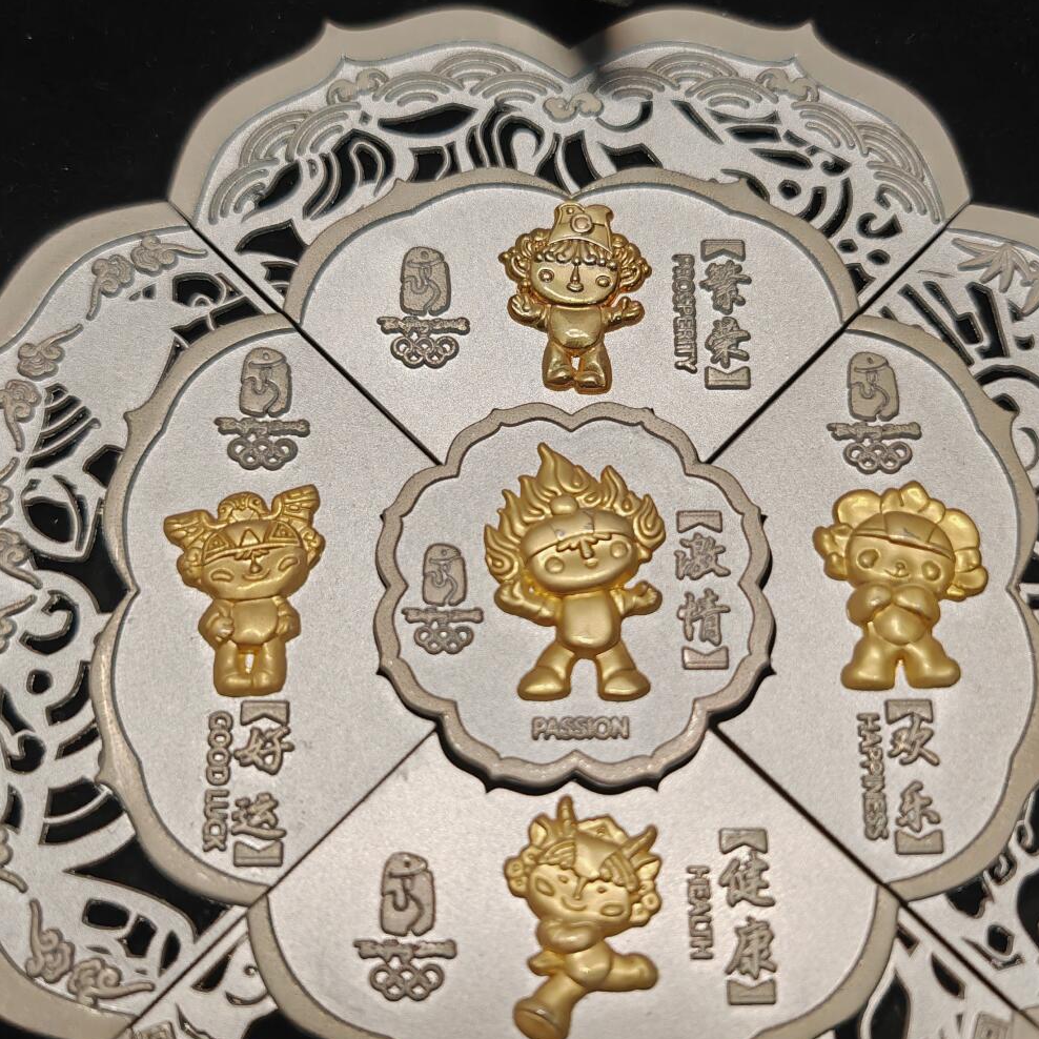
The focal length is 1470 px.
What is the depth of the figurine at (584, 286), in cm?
22.1
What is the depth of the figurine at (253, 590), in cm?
20.7
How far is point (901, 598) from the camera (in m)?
0.207
